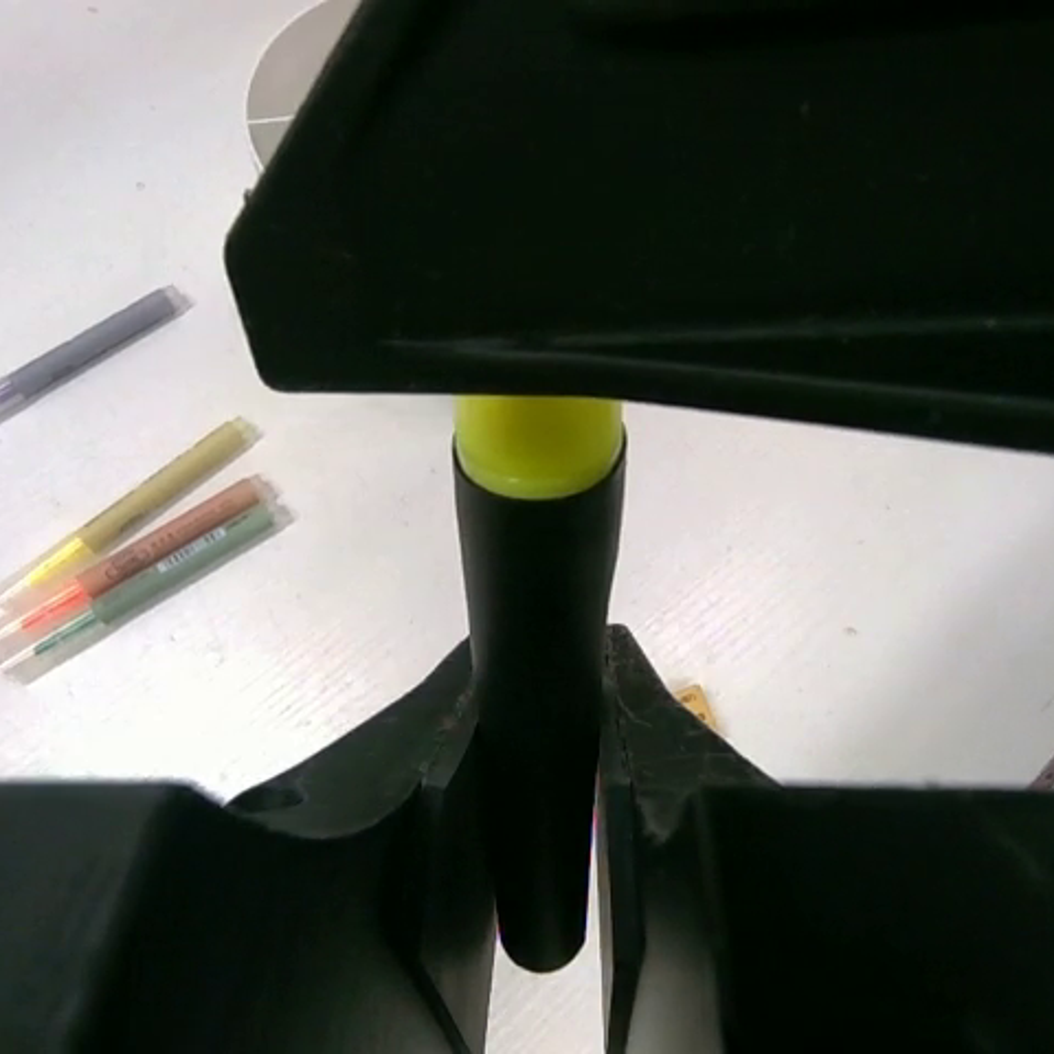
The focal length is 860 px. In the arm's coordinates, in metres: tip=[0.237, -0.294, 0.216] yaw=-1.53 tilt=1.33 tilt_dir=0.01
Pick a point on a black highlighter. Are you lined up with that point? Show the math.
Black highlighter: at (539, 576)
Spot straight below the gripper: (551, 637)
Gap right in the image ≈ -0.006 m
Gap up in the image ≈ -0.015 m (as if seen from straight overhead; perspective puts the point's pixel above the landing spot)
Image right, in the arm's axes = (cos(yaw), sin(yaw)) = (cos(-1.53), sin(-1.53)) = (0.041, -0.999)
Image up, in the arm's axes = (-sin(yaw), cos(yaw)) = (0.999, 0.041)
Move = gap right · image right + gap up · image up = -0.006 · (0.041, -0.999) + (-0.015) · (0.999, 0.041) = (-0.015, 0.005) m
New position = tip + move = (0.237, -0.294) + (-0.015, 0.005) = (0.222, -0.289) m
Distance to move = √((-0.015)² + 0.005²) = 0.016 m
Lined up (within 0.02 m)? 0.016 < 0.02, so yes
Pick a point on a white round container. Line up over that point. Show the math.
White round container: at (282, 75)
Spot straight below the gripper: (551, 637)
Gap right in the image ≈ -0.105 m
Gap up in the image ≈ 0.263 m
Image right, in the arm's axes = (cos(yaw), sin(yaw)) = (cos(-1.53), sin(-1.53)) = (0.041, -0.999)
Image up, in the arm's axes = (-sin(yaw), cos(yaw)) = (0.999, 0.041)
Move = gap right · image right + gap up · image up = -0.105 · (0.041, -0.999) + 0.263 · (0.999, 0.041) = (0.258, 0.116) m
New position = tip + move = (0.237, -0.294) + (0.258, 0.116) = (0.495, -0.178) m
Distance to move = √(0.258² + 0.116²) = 0.283 m
Lined up before moving (within 0.02 m)? 0.283 ≥ 0.02, so no
